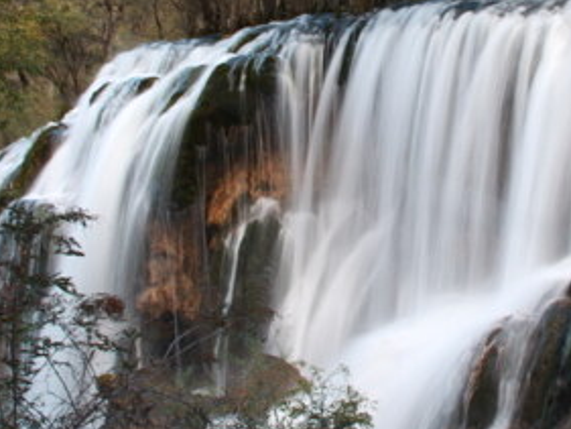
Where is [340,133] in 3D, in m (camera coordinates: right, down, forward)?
(0.80, -1.19, 15.24)

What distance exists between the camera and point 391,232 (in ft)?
46.6

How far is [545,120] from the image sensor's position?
12.4 m

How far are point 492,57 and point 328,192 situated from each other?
3223 mm

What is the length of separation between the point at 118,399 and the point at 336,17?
11.1m

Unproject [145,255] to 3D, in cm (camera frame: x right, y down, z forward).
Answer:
(-199, 57, 1534)

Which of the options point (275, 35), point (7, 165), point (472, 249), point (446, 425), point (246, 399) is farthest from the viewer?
point (7, 165)

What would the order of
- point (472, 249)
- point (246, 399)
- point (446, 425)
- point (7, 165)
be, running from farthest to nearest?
point (7, 165), point (472, 249), point (446, 425), point (246, 399)

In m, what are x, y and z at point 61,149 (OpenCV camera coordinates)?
(-3.91, -1.16, 18.91)

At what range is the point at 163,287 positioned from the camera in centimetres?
1505

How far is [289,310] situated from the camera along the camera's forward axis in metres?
14.5

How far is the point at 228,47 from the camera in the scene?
1824cm

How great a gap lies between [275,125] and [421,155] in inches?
100

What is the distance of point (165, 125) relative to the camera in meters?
16.1

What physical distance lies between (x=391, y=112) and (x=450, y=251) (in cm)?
244

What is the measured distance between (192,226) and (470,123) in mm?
4343

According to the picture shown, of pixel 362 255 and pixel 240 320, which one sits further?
pixel 362 255

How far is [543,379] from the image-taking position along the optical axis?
9.07 meters

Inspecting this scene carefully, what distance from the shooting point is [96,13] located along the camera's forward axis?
33196mm

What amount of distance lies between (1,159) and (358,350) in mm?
13912

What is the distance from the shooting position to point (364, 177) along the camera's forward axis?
1478cm

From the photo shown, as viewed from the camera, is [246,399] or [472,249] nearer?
[246,399]
